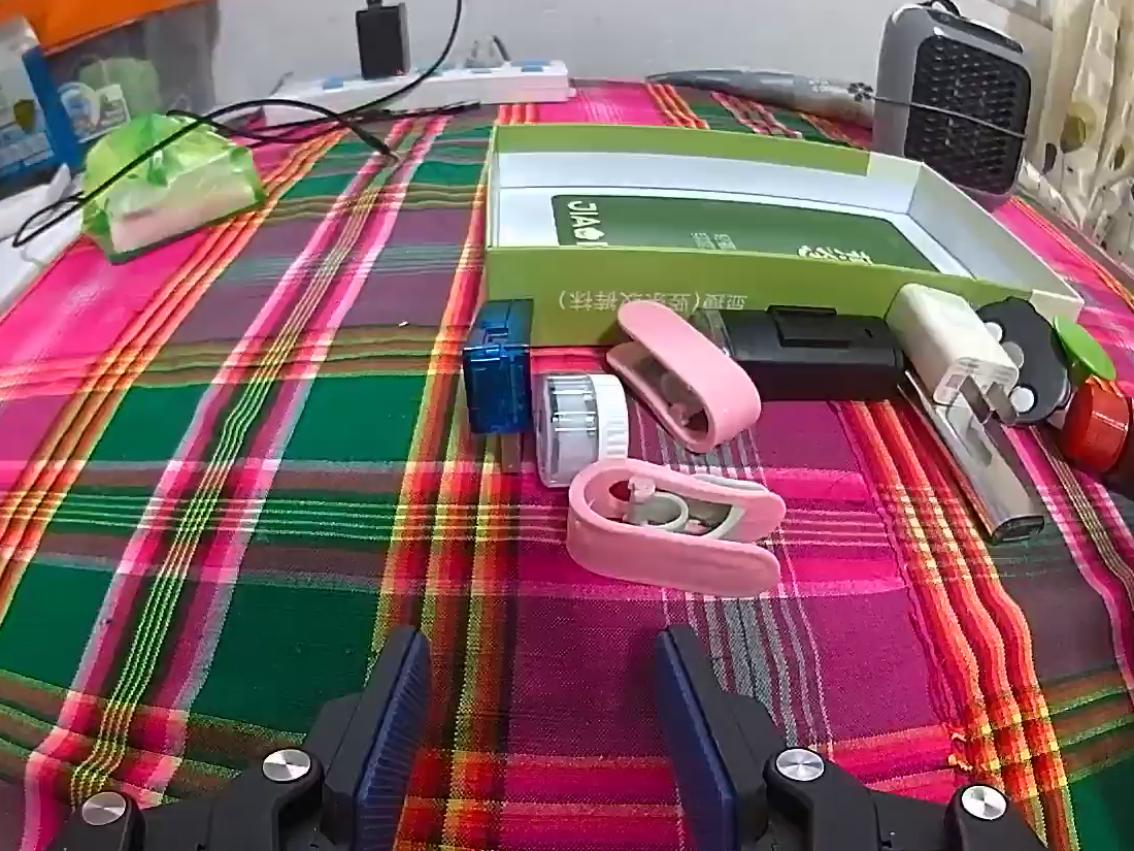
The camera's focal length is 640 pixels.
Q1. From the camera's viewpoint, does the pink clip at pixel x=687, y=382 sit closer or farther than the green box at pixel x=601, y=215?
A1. closer

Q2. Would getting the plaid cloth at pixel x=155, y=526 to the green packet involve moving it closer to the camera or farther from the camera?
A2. farther

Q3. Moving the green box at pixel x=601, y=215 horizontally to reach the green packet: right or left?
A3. left

